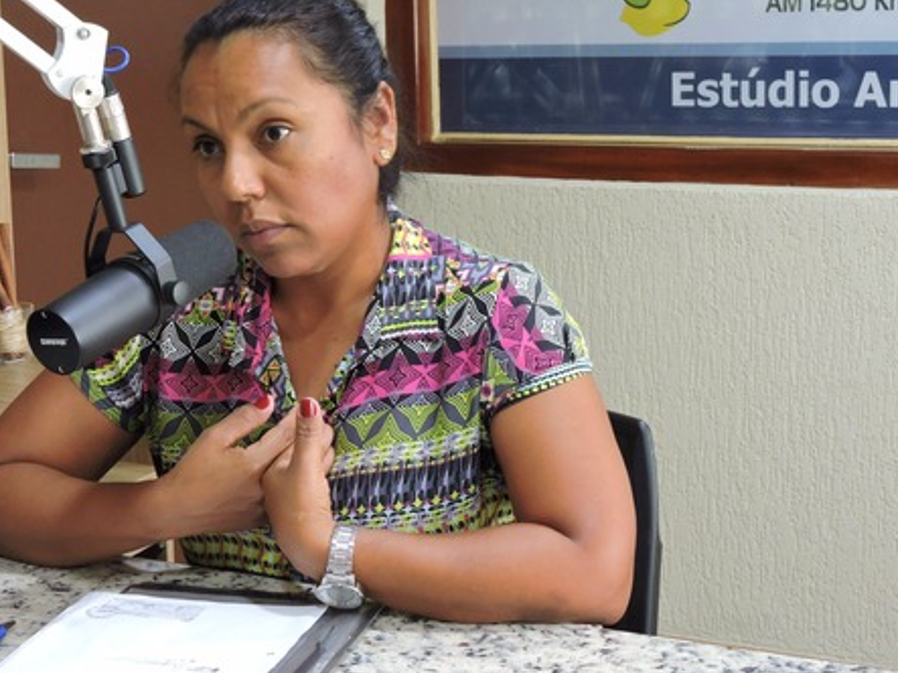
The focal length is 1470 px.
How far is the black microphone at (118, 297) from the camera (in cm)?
102.7
